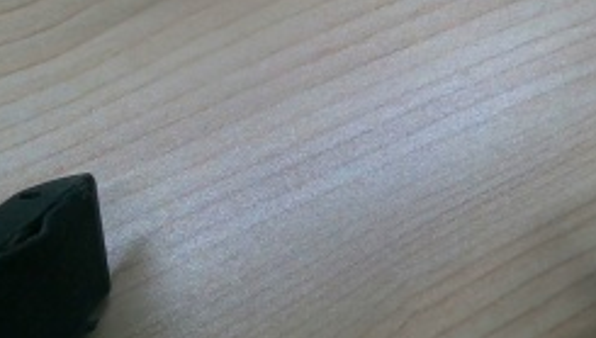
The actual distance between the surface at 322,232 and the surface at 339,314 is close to 1.6 cm.
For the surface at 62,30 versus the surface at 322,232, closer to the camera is the surface at 322,232.
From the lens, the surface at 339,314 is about 9.5 cm away.
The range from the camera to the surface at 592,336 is 9.3 cm.
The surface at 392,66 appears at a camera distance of 11.8 cm.
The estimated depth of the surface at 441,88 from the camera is 11.5 cm.
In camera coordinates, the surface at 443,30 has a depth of 12.2 cm.
